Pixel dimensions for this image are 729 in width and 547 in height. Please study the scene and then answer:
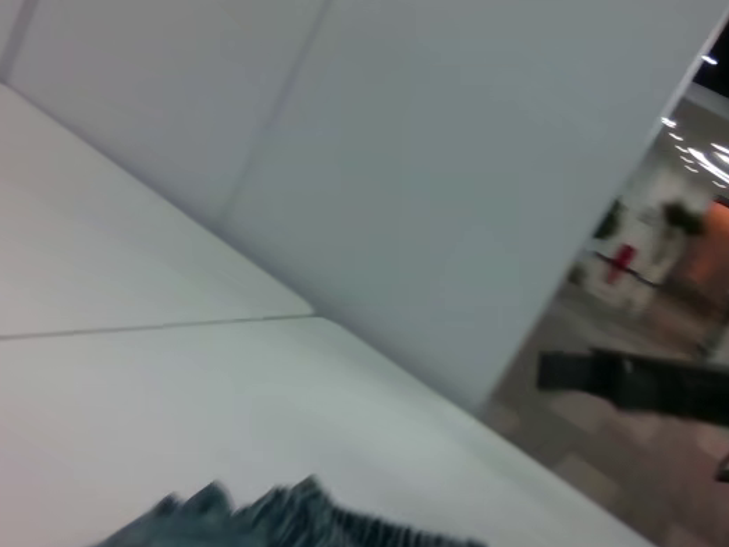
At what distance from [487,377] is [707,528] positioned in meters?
2.620

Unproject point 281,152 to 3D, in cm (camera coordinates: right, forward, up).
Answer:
(-9.4, 96.1, 13.8)

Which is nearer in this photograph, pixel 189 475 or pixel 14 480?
pixel 14 480

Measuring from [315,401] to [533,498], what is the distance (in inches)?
8.50

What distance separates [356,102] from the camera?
0.919 meters

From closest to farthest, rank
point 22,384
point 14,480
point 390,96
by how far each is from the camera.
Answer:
1. point 14,480
2. point 22,384
3. point 390,96

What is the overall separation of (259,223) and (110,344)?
39.7cm

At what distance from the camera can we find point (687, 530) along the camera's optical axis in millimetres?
2979

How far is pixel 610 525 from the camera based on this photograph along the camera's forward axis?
788mm

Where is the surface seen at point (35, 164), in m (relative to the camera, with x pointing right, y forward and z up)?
(-0.352, 0.902, 0.116)

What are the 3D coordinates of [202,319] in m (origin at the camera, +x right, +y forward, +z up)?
(-0.142, 0.738, -0.040)

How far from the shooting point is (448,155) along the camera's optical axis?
2.889ft

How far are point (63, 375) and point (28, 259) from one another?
0.563ft

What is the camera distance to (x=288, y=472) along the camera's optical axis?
1.855 ft

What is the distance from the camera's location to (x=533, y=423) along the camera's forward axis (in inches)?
119.07

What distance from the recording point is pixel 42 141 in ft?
3.288

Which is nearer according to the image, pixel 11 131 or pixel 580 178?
pixel 580 178

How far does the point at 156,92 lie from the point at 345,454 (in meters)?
0.579

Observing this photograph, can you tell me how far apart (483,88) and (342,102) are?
0.512 feet

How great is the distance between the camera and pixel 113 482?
455 millimetres

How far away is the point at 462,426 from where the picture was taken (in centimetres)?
82.8

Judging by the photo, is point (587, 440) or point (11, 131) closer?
point (11, 131)

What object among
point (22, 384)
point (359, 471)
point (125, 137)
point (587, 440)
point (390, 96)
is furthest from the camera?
point (587, 440)
